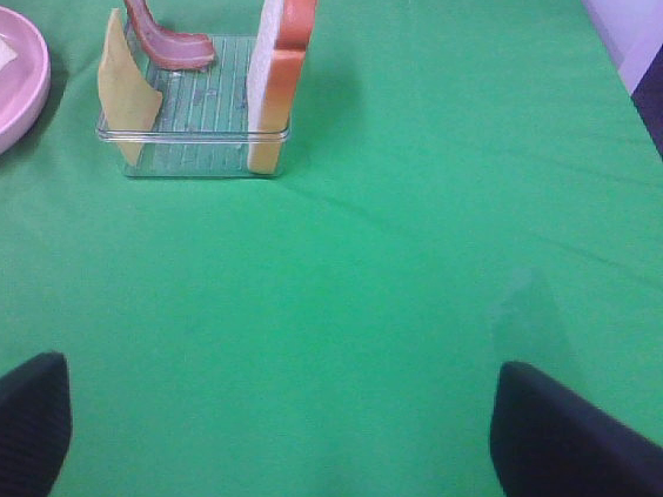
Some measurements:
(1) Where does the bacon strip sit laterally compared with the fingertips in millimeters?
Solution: 86 millimetres left.
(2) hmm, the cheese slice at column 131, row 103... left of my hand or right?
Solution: Left.
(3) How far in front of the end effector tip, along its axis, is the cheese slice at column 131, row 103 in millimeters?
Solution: 344 millimetres.
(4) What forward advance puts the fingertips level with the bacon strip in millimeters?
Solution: 433 millimetres.
